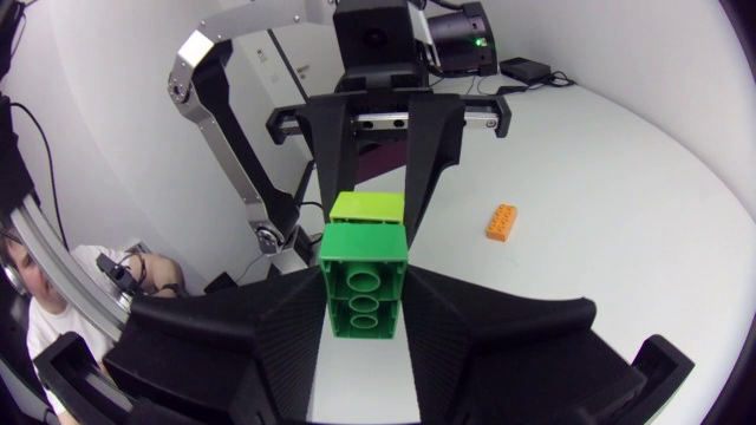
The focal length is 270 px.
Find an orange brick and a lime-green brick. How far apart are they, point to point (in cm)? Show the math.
Orange brick: at (501, 222), depth ≈ 39.7 cm
Lime-green brick: at (365, 209), depth ≈ 12.0 cm
Difference in the image plane ≈ 21.9 cm
Depth difference = 39.7 − 12.0 = 27.7 cm
Total distance = √(difference in the image plane² + depth difference²) = √(21.9² + 27.7²) = 35.3 cm
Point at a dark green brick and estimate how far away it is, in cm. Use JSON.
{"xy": [363, 283], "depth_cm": 11.0}
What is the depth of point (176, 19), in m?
1.365
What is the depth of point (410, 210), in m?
0.122
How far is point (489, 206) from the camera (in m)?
0.464
